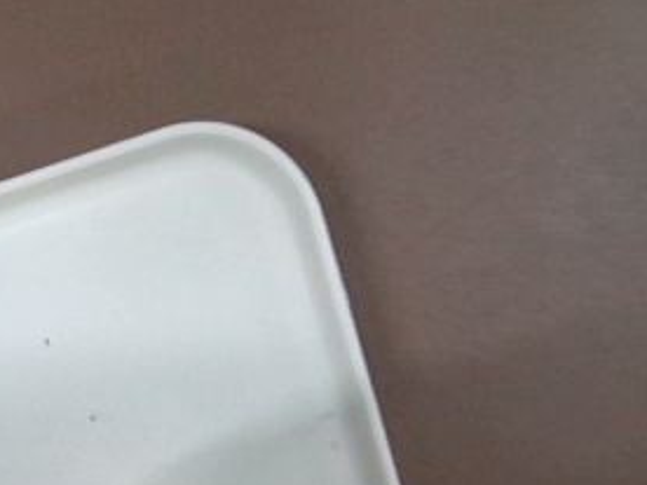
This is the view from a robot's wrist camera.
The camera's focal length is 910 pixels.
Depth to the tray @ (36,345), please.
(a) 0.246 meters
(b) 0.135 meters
a
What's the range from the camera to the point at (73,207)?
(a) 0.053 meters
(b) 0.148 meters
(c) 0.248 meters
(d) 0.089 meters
c
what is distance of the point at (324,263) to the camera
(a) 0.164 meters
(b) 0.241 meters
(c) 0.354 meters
b
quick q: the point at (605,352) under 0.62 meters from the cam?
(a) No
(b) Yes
b
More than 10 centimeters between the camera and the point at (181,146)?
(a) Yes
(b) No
a
